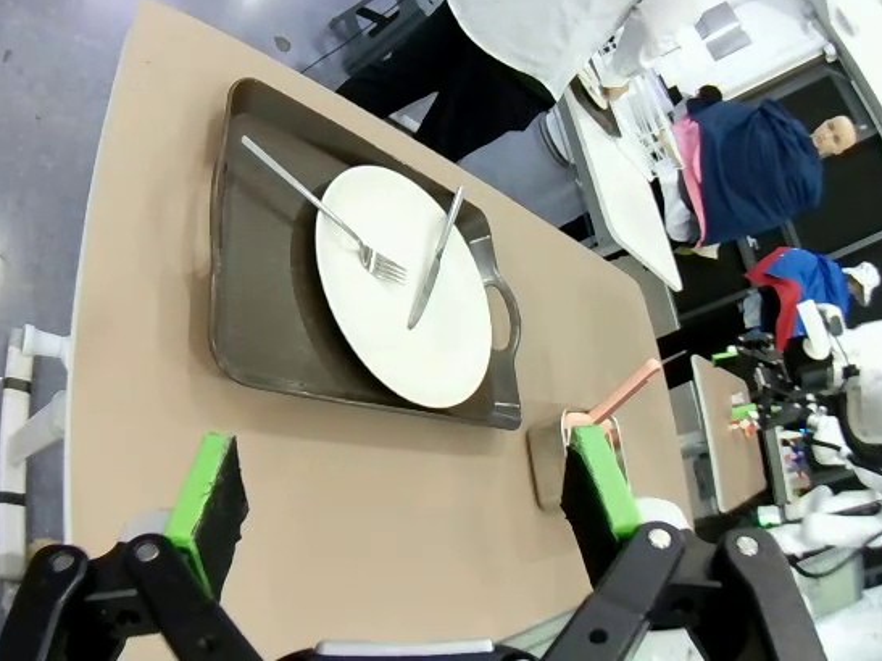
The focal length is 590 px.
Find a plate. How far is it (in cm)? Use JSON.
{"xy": [434, 363], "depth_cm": 56.8}
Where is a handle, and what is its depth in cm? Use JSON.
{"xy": [276, 168], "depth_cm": 48.2}
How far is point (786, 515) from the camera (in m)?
1.996
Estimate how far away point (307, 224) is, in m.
0.528
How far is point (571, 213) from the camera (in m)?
3.709
